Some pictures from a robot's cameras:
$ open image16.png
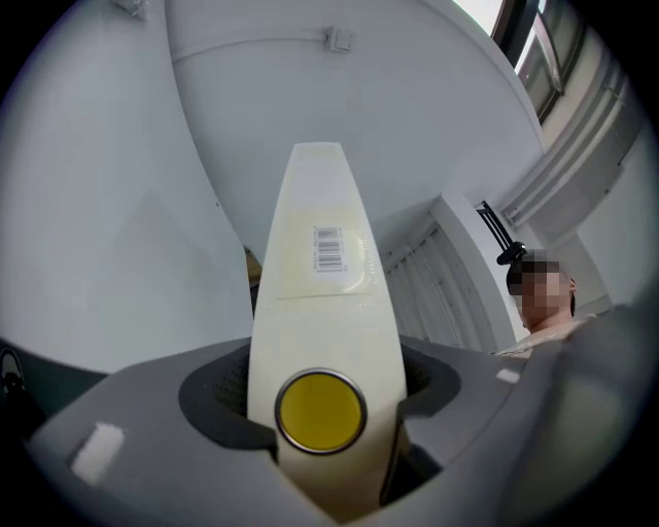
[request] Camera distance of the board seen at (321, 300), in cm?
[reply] 8.9cm, roughly.
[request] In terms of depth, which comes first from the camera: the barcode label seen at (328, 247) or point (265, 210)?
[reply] Looks like the barcode label seen at (328, 247).
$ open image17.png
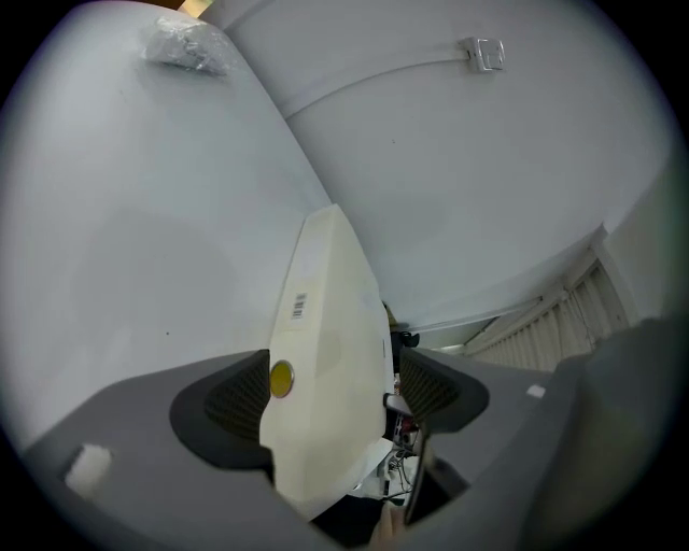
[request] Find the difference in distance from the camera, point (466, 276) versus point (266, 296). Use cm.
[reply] About 62.6cm.
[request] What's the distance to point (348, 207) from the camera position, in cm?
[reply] Somewhere near 50.9cm.
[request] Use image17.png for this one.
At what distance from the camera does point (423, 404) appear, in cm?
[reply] The depth is 5.9cm.
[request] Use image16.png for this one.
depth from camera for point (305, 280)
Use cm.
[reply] About 9.6cm from the camera.
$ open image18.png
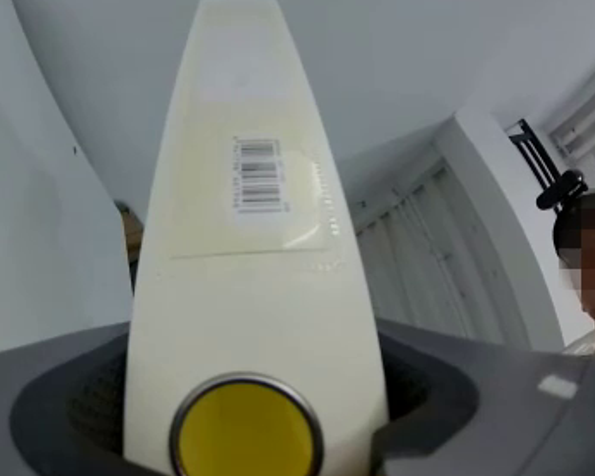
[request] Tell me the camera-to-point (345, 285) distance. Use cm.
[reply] Its depth is about 9.1cm.
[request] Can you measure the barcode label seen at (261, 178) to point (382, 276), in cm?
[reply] The distance is about 262.6cm.
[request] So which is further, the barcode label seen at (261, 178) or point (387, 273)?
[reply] point (387, 273)
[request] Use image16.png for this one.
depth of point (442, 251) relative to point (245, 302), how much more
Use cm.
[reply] About 98.0cm further away.
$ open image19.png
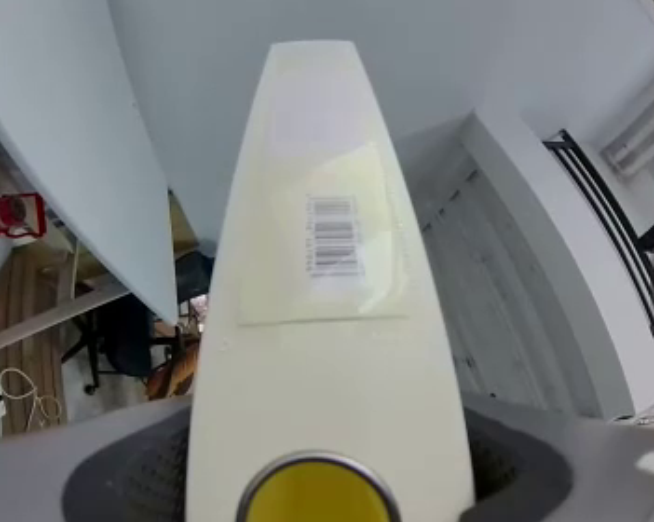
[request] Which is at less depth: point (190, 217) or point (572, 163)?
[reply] I'd say point (190, 217).
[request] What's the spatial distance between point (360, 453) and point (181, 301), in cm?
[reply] They're about 207.5cm apart.
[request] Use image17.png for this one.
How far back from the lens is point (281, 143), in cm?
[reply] I'd estimate 24.3cm.
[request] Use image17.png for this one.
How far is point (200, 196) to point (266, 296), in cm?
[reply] Just about 11.5cm.
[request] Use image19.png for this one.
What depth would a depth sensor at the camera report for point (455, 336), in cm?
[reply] I'd say 234.2cm.
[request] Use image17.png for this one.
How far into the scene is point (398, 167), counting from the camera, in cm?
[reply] Maybe 39.6cm.
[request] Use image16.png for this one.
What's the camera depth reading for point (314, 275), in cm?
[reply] It's 9.7cm away.
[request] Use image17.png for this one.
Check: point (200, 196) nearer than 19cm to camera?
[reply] Yes
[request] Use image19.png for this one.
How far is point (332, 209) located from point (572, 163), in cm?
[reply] Around 275.0cm, point to point.
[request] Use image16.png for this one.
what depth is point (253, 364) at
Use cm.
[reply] 6.8cm.
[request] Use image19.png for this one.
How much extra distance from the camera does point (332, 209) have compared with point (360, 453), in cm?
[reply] About 4.4cm further away.
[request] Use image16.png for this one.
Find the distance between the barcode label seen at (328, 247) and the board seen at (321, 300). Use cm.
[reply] That's roughly 3.7cm.
